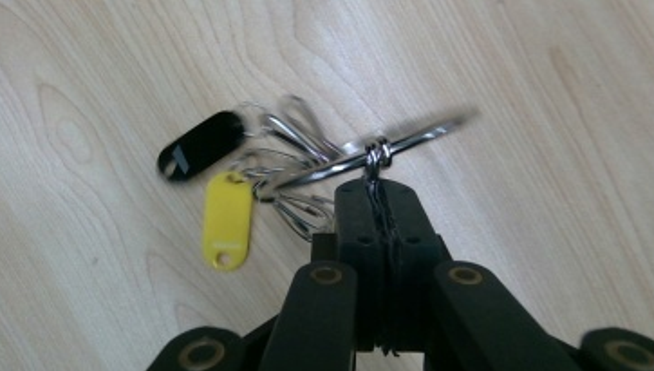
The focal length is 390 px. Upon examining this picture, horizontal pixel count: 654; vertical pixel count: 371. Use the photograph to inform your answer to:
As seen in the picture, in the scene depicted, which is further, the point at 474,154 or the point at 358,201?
the point at 474,154

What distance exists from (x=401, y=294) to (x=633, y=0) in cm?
21.1

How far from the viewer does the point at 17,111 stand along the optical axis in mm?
192

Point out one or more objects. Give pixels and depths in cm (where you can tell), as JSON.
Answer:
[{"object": "yellow tag", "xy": [226, 219], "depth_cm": 18.6}, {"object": "black tag", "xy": [199, 147], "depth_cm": 18.9}, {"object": "metal ring", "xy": [407, 142]}]

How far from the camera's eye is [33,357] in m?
0.190

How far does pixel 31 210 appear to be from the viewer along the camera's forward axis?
0.626ft

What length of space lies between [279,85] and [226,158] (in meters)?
0.043

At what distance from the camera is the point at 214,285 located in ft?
0.624

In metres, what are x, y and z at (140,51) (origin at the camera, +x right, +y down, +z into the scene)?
(-0.090, -0.065, 0.192)

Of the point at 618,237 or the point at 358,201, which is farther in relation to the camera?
the point at 618,237

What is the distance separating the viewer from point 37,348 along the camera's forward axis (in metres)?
0.190

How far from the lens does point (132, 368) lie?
0.190 metres

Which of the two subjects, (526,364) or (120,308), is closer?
(526,364)

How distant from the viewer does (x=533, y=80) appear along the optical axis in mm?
191

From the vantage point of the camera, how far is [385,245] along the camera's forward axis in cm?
8.5

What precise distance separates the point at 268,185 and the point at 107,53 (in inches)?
3.97

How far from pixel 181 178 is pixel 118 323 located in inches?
2.98

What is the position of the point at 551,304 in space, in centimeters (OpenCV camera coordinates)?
(11.1, 5.9, 19.0)
